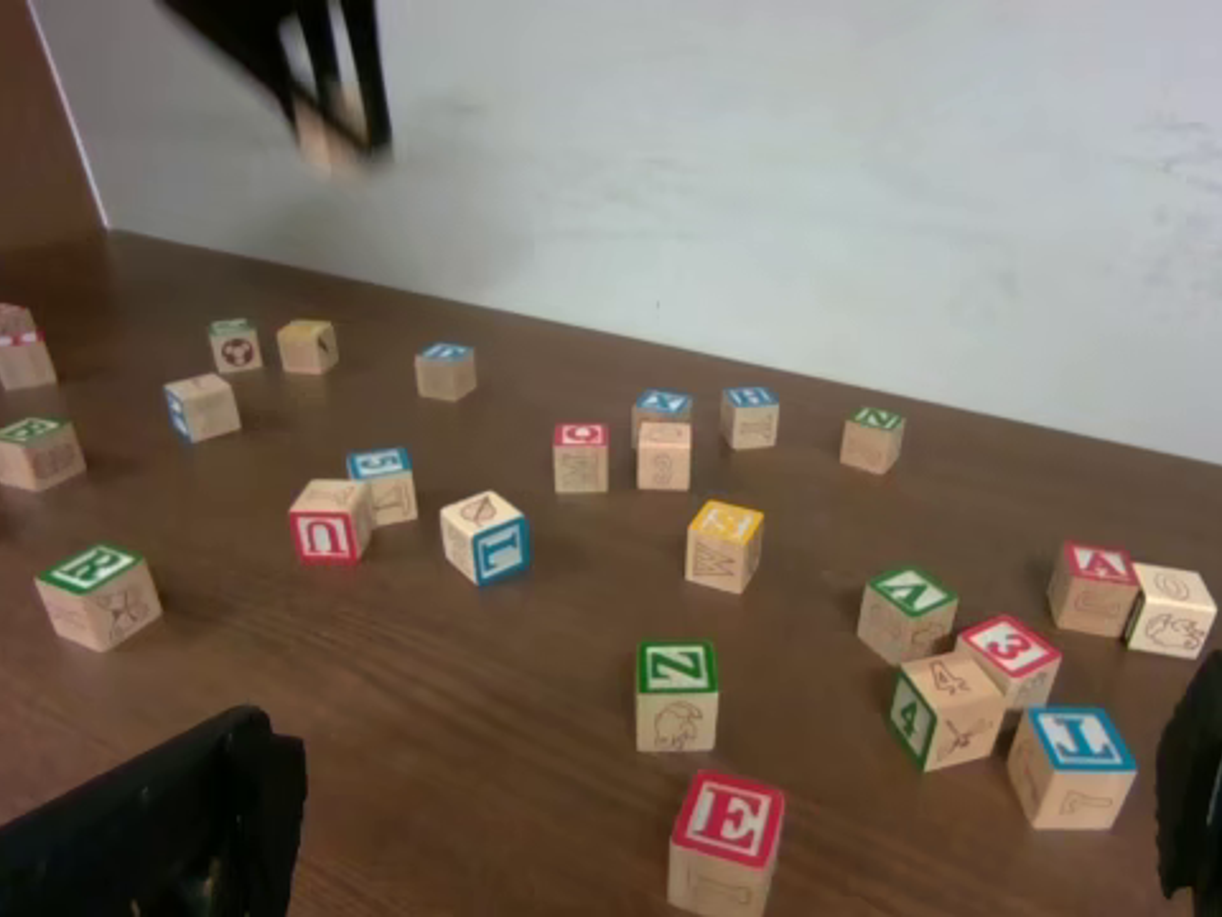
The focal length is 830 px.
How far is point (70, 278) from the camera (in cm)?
78.9
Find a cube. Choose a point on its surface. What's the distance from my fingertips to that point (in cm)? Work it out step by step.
Where the fingertips would meet: pixel (688, 759), depth ≈ 9.5 cm
Cube: pixel (1073, 767), depth ≈ 28.3 cm
Ahead = object depth − fingertip depth = 28.3 − 9.5 = 18.8 cm
Right of the fingertips ≈ 13.2 cm
Down from the fingertips ≈ 7.3 cm
Distance = √(ahead² + right² + down²) = √(18.8² + 13.2² + 7.3²) = 24.1 cm
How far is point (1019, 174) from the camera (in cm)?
53.8
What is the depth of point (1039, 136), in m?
0.523
